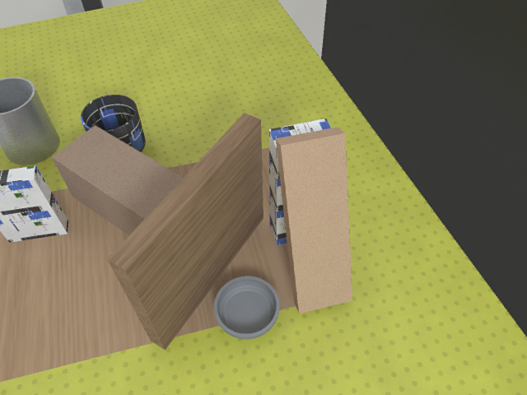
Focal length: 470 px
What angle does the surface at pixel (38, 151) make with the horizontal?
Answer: About 90 deg.
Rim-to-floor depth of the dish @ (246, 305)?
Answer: About 18 mm.
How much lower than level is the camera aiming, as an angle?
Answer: About 52 deg.
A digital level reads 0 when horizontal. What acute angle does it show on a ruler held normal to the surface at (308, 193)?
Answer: About 25 deg.
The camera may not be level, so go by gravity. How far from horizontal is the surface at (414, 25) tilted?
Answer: About 90 deg.
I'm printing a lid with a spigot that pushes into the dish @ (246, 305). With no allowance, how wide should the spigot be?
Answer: About 70 mm.
